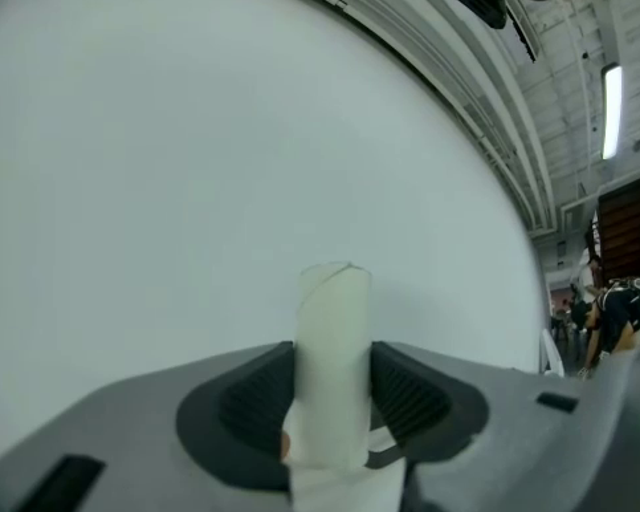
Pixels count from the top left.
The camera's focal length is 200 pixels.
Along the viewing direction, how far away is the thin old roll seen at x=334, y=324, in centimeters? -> I'd estimate 10.8 cm.
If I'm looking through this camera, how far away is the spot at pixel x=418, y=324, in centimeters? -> It's about 33.6 cm away.
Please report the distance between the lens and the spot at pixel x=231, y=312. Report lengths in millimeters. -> It's roughly 201 mm from the lens.
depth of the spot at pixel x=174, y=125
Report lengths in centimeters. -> 20.4 cm, roughly.
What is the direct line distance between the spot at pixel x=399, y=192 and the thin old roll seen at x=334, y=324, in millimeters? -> It's about 385 mm.
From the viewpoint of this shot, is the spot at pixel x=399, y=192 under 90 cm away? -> yes
